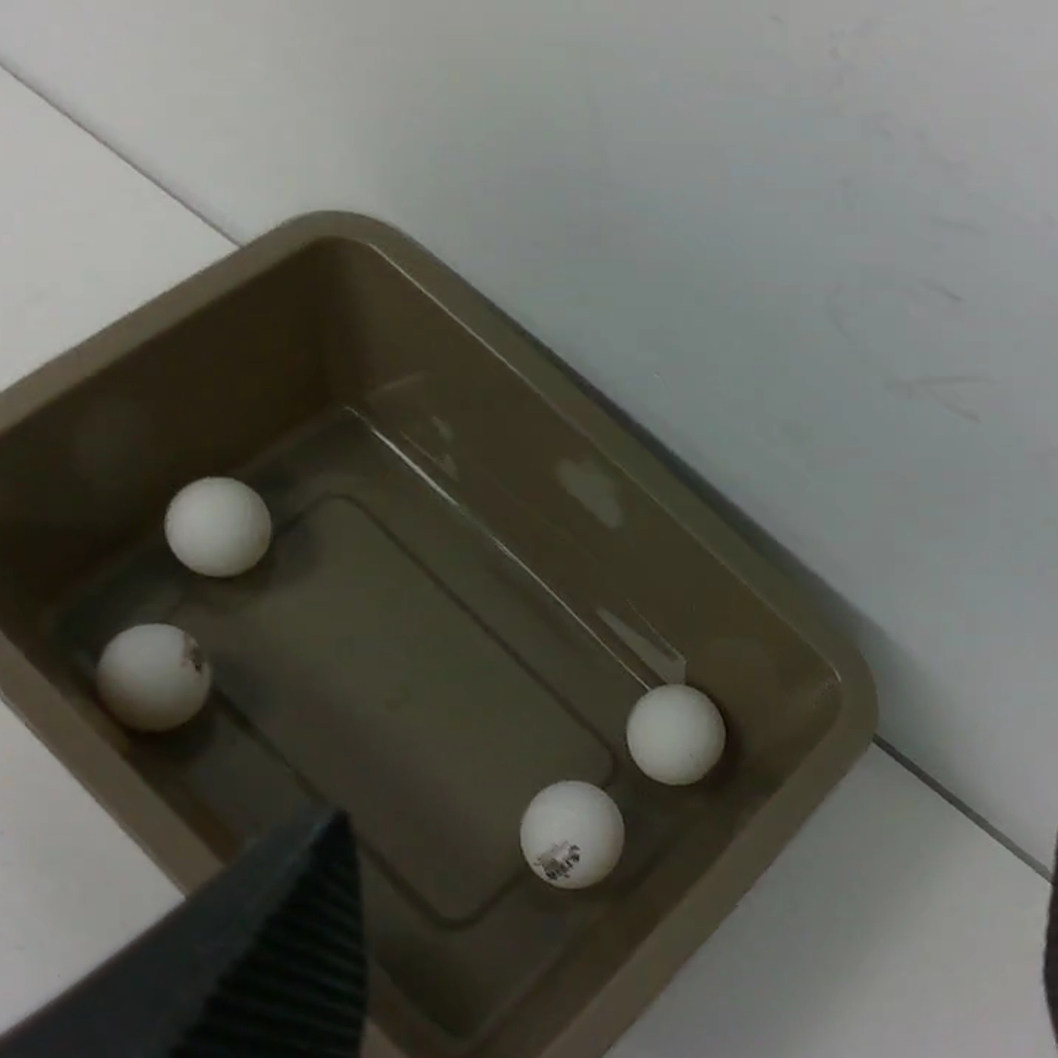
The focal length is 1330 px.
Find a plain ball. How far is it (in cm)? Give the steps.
Location: (215, 512)
Endpoints: (165, 527), (272, 527)
Size in the image = 272 - 165 = 107 px
True size ≈ 4.1 cm
Depth = focal length · true size / size in the image = 1330 · 4.1 / 107 = 51.0 cm
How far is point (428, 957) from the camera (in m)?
0.51
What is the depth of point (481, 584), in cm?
58.5
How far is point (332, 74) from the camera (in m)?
0.51
